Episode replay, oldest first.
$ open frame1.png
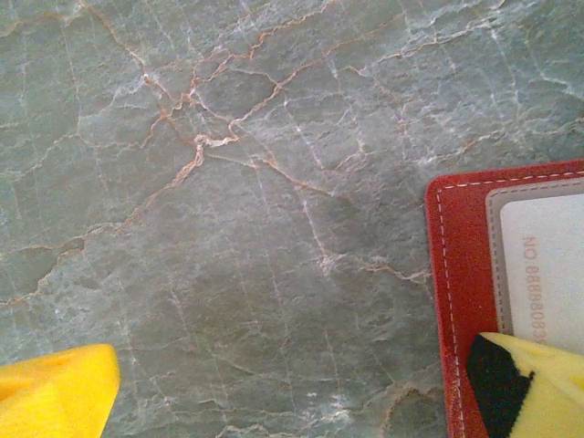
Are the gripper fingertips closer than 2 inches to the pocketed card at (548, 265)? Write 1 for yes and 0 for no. 0
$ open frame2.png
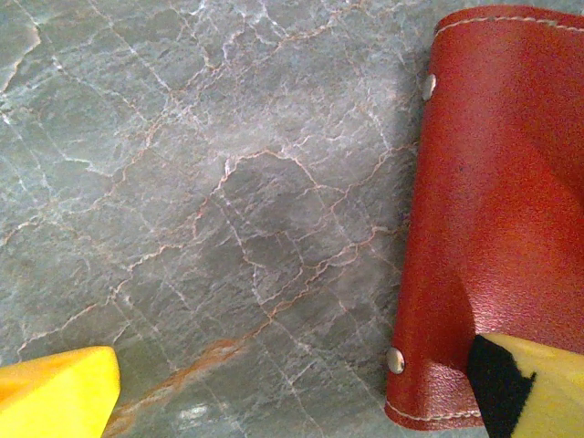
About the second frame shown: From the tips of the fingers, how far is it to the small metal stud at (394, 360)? Approximately 1.1 inches.
